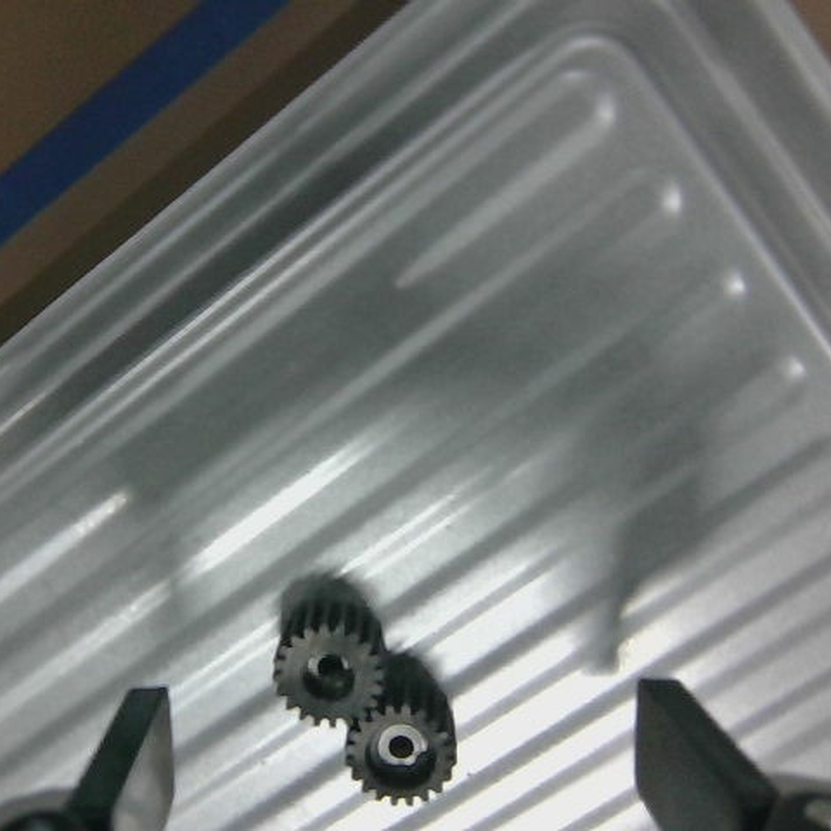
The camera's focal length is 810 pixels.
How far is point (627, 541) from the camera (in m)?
0.16
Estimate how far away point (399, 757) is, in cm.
15.6
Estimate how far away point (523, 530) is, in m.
0.16
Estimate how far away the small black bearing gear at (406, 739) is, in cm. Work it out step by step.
True span ~ 2.3 cm
Endpoints: (376, 793), (438, 685)
Apparent span = sqrt((438 - 376)**2 + (793 - 685)**2) = 125 px
Distance from the camera = focal length * true span / apparent span = 810 * 2.3 / 125 = 14.9 cm
